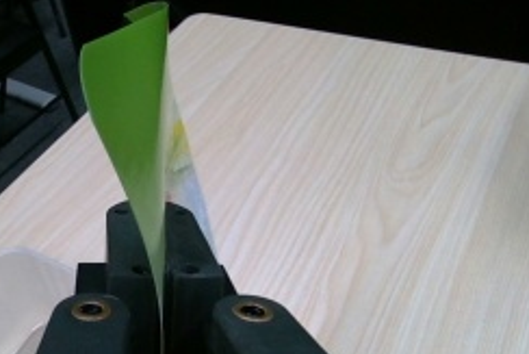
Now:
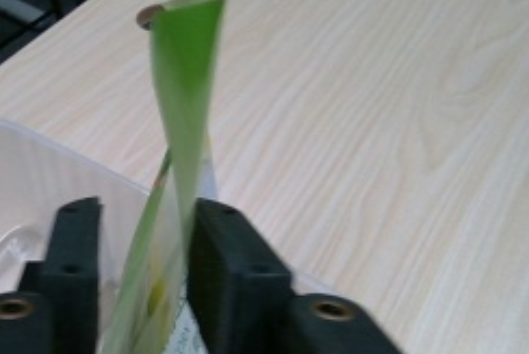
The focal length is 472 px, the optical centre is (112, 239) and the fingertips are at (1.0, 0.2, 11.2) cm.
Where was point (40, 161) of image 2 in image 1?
[53, 276]
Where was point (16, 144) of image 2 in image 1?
[34, 266]
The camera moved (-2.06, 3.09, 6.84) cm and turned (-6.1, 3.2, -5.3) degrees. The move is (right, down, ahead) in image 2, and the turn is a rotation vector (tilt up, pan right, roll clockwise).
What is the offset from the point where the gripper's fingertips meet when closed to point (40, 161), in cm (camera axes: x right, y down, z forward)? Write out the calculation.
Same point in image 1: (53, 276)
Lens distortion: small
Without the rotation = (53, 276) rotated by (6.1, -3.2, 5.3) degrees = (25, 219)
Shift in y = 219 − 161 = 58 px
Pixels from centre = 219 − 239 = -20 px
Depth = (focal length × move down − pixels from centre × move ahead) ÷ shift = (472 × 3.09 − (-20) × 6.84) ÷ 58 = (1458.48 − (-136.8)) ÷ 58 = 1595.28 ÷ 58 = 27.5 cm
Right of the camera = (x − centre x) × depth ÷ focal length = (40 − 112) × 27.5 ÷ 472 = -4.2 cm
Down from the camera = (y − centre y) × depth ÷ focal length = (161 − 239) × 27.5 ÷ 472 = -4.5 cm
From the fingertips = (right, down, depth) − fingertips = (-4.2, -4.5, 27.5) − (1.0, 0.2, 11.2) = (-5.2, -4.7, 16.3) cm
Would closing now pinch that exact spot? no
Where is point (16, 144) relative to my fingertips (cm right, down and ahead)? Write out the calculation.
Same point in image 1: (34, 266)
Lens distortion: small
Without the rotation = (34, 266) rotated by (6.1, -3.2, 5.3) degrees = (7, 207)
Shift in y = 207 − 144 = 63 px
Pixels from centre = 207 − 239 = -32 px
Depth = (focal length × move down − pixels from centre × move ahead) ÷ shift = (472 × 3.09 − (-32) × 6.84) ÷ 63 = (1458.48 − (-218.88)) ÷ 63 = 1677.36 ÷ 63 = 26.6 cm
Right of the camera = (x − centre x) × depth ÷ focal length = (16 − 112) × 26.6 ÷ 472 = -5.4 cm
Down from the camera = (y − centre y) × depth ÷ focal length = (144 − 239) × 26.6 ÷ 472 = -5.4 cm
From the fingertips = (right, down, depth) − fingertips = (-5.4, -5.4, 26.6) − (1.0, 0.2, 11.2) = (-6.4, -5.6, 15.4) cm
Would closing now pinch that exact spot? no
